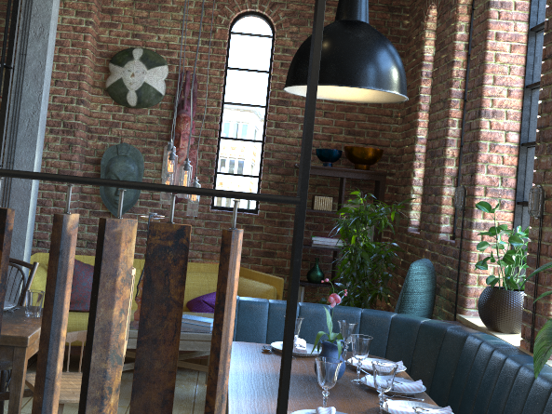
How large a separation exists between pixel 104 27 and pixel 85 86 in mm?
663

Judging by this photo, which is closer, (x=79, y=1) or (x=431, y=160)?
(x=431, y=160)

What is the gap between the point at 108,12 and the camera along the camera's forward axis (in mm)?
6969

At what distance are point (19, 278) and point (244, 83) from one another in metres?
2.72

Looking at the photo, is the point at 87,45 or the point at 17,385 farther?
the point at 87,45

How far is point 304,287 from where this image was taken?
7135 mm

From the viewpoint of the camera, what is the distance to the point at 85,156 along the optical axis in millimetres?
6992

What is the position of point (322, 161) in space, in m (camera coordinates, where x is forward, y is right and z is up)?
(6.83, 0.39, 0.38)

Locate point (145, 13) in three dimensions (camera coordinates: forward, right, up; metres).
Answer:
(6.99, -1.14, 1.68)

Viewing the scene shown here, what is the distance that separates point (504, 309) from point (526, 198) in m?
0.84

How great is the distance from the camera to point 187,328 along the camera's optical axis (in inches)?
208

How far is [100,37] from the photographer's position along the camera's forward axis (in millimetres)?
6971

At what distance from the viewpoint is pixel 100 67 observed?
22.9 feet

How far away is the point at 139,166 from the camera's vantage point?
6.95 m

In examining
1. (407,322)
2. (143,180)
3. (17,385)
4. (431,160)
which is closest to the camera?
(17,385)

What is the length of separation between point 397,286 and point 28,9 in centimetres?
352

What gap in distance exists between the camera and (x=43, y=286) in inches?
233

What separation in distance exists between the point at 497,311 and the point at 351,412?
1.49 m

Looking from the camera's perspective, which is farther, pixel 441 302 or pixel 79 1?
pixel 79 1

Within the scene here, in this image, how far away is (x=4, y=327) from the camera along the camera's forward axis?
3.62 m

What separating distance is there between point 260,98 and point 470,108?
2576 mm

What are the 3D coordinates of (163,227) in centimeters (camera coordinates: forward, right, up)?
(115, -16, -3)

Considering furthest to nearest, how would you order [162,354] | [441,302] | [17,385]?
[441,302] → [17,385] → [162,354]
